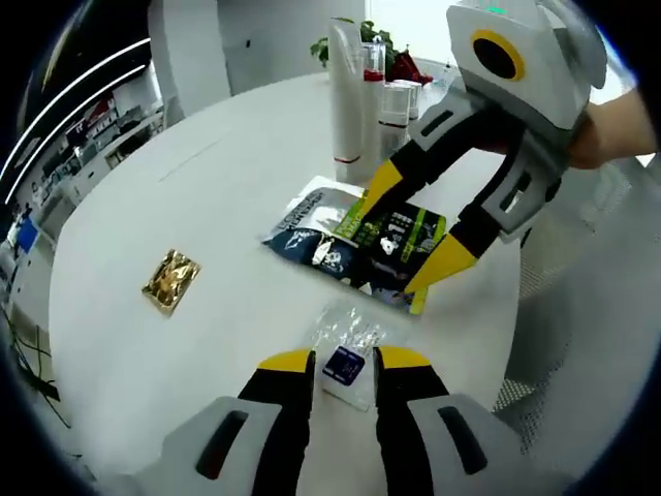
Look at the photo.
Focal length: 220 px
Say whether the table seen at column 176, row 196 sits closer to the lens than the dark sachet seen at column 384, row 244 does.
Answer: no
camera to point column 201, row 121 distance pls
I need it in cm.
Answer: About 57.9 centimetres from the camera.
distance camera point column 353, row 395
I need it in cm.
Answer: Point column 353, row 395 sits about 12.0 centimetres away.
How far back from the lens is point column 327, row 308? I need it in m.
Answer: Point column 327, row 308 sits about 0.162 metres away.
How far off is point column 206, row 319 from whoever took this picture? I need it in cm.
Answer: 15.5 centimetres or so.
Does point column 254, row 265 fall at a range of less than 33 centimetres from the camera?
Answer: yes
